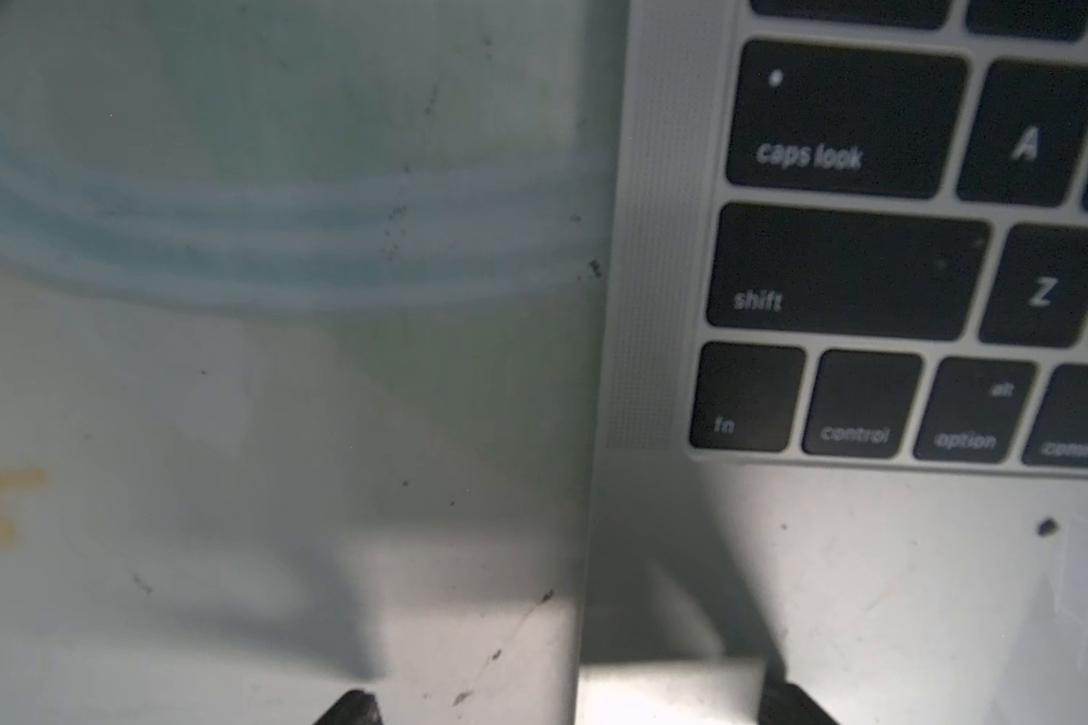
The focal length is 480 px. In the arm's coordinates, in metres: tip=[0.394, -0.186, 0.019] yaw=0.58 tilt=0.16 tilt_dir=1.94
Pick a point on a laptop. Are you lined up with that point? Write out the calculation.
Laptop: pixel (931, 500)
Spot straight below the gripper: (571, 692)
Error right in the image ≈ 0.061 m
Error up in the image ≈ 0.040 m
Image right, in the arm's axes = (cos(yaw), sin(yaw)) = (cos(0.58), sin(0.58)) = (0.836, 0.548)
Image up, in the arm's axes = (-sin(yaw), cos(yaw)) = (-0.548, 0.836)
Move = error right × image right + error up × image up = 0.061 × (0.836, 0.548) + 0.040 × (-0.548, 0.836) = (0.029, 0.067) m
Goal = tip + move = (0.394, -0.186) + (0.029, 0.067) = (0.423, -0.119) m
Distance to move = √(0.029² + 0.067²) = 0.073 m
Lined up (within 0.02 m)? 0.073 ≥ 0.02, so no
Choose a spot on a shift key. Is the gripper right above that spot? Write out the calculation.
Shift key: pixel (812, 271)
Spot straight below the gripper: (571, 692)
Error right in the image ≈ 0.035 m
Error up in the image ≈ 0.075 m
Image right, in the arm's axes = (cos(yaw), sin(yaw)) = (cos(0.58), sin(0.58)) = (0.836, 0.548)
Image up, in the arm's axes = (-sin(yaw), cos(yaw)) = (-0.548, 0.836)
Move = error right × image right + error up × image up = 0.035 × (0.836, 0.548) + 0.075 × (-0.548, 0.836) = (-0.012, 0.082) m
Goal = tip + move = (0.394, -0.186) + (-0.012, 0.082) = (0.382, -0.104) m
Distance to move = √((-0.012)² + 0.082²) = 0.083 m
Lined up (within 0.02 m)? 0.083 ≥ 0.02, so no
